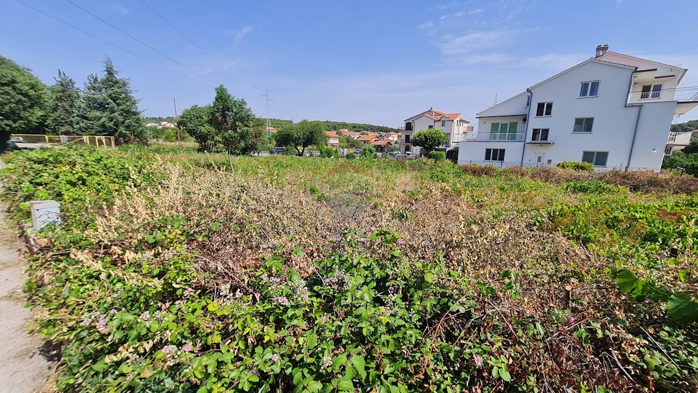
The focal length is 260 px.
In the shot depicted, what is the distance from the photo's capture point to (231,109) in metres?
12.5

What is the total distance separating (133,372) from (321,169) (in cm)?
1025

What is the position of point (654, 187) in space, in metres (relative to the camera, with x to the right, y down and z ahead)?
(10.36, -0.30, 8.90)

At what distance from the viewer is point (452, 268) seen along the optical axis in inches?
84.0

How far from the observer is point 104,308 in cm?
201

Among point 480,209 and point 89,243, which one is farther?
point 480,209

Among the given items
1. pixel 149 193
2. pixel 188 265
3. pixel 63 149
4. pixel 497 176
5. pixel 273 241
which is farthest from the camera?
pixel 497 176

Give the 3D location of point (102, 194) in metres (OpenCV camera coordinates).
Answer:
(-4.53, -0.03, 4.82)

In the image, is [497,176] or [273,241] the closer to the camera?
[273,241]

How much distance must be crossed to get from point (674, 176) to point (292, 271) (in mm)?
14302

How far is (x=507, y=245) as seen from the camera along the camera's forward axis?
2.50 meters

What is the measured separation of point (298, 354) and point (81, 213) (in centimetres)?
450

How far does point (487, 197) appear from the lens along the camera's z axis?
637 cm

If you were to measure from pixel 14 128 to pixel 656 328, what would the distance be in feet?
110

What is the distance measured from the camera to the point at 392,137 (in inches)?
2945

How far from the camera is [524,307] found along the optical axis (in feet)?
5.58

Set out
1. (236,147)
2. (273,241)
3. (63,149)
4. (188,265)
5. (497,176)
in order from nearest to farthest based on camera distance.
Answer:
(188,265), (273,241), (63,149), (497,176), (236,147)

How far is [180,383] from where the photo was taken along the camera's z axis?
1.50m

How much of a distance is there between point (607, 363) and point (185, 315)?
2.60m

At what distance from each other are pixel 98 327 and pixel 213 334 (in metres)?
0.79

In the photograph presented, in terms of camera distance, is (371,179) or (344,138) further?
(344,138)

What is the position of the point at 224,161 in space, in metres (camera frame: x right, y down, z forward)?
(-5.95, -1.67, 12.59)

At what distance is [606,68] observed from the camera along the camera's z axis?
16984 millimetres
